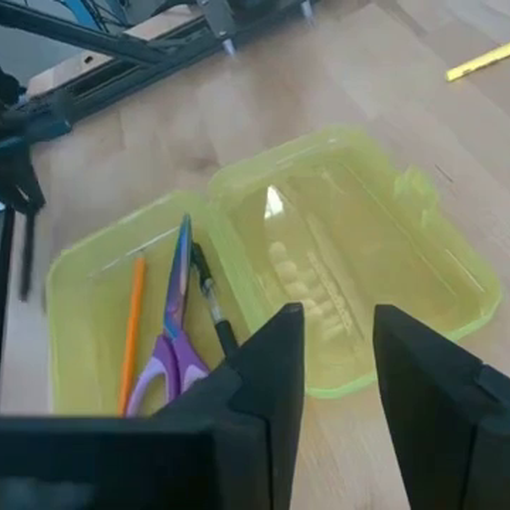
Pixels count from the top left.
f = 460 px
If the orange pencil at <126, 370> must end up exactly halfway across the photo, which way does it travel, left or right?
Answer: right
Would a sideways shift to the camera's left take the gripper away from or toward the orange pencil at <126, 370>?
Answer: toward
